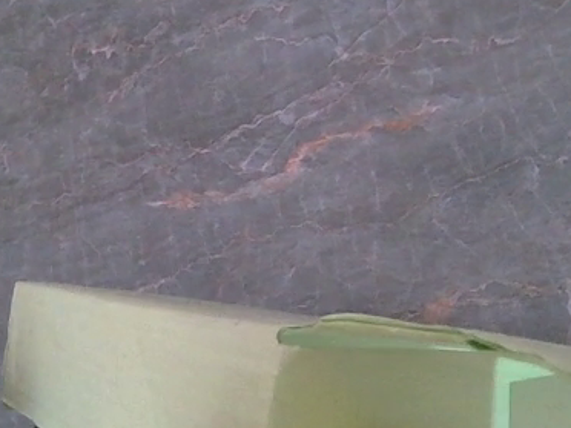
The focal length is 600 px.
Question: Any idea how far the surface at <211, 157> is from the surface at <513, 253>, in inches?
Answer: About 7.1 inches

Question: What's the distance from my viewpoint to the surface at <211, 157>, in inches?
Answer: About 14.4 inches

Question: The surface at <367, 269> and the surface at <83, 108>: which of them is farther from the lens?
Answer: The surface at <83, 108>

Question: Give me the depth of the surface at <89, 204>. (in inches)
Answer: About 15.6 inches

